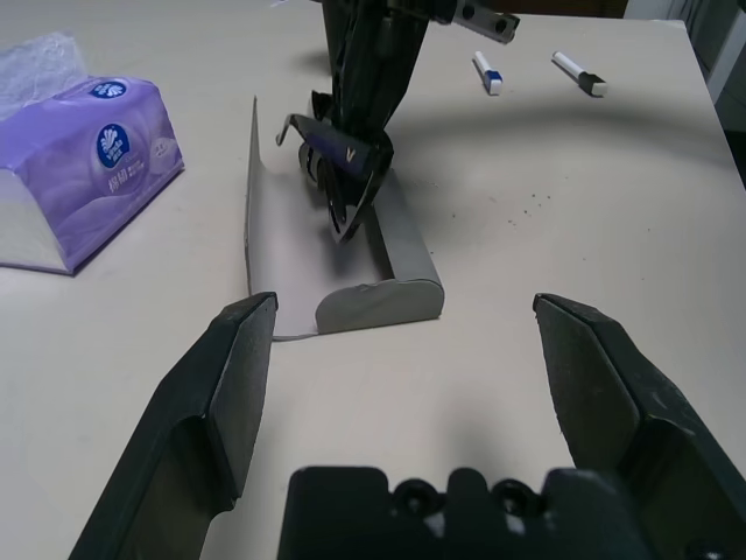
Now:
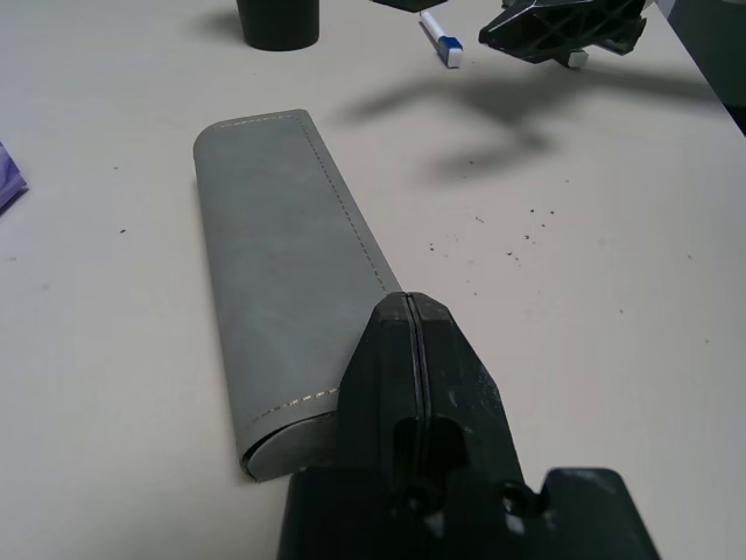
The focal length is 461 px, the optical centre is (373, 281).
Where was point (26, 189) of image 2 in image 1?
[183, 169]
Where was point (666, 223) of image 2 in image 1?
[638, 207]
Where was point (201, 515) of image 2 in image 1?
[293, 338]
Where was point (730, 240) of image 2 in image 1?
[686, 220]
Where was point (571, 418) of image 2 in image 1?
[529, 312]
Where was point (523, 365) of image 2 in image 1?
[504, 283]
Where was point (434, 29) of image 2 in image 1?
[482, 65]
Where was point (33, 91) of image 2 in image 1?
[181, 109]
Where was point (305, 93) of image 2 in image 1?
hidden
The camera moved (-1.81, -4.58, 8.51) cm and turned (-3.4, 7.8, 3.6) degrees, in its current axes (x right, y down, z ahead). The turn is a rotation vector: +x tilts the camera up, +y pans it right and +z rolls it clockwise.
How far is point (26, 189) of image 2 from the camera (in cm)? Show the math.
Same point in image 1: (183, 169)
Lens distortion: small
Corrected for the turn = (183, 169) rotated by (3.4, -7.8, -3.6) degrees = (92, 146)
Shift in x = 92 - 26 = 66 px
Pixels from centre = 92 - 373 = -281 px
Depth = (focal length × move right - pixels from centre × move ahead) / shift = (461 × (-1.81) - (-281) × 8.51) / 66 = (-834.41 - (-2391.31)) / 66 = 1556.9 / 66 = 23.6 cm
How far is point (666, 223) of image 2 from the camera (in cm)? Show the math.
Same point in image 1: (638, 207)
Lens distortion: small
Corrected for the turn = (638, 207) rotated by (3.4, -7.8, -3.6) degrees = (557, 171)
Shift in x = 557 - 666 = -109 px
Pixels from centre = 557 - 373 = 184 px
Depth = (focal length × move right - pixels from centre × move ahead) / shift = (461 × (-1.81) - 184 × 8.51) / (-109) = (-834.41 - 1565.84) / (-109) = -2400.25 / (-109) = 22.0 cm
